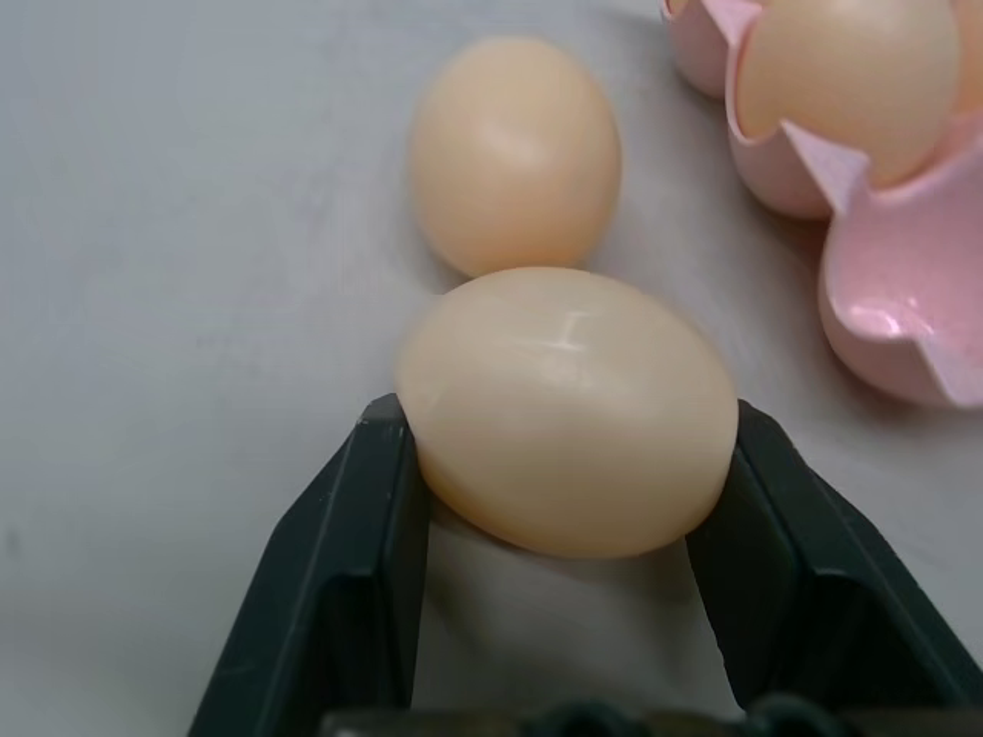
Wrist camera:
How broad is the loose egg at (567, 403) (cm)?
It's about 4.6 cm across.
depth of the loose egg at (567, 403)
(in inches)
About 2.9 in from the camera.
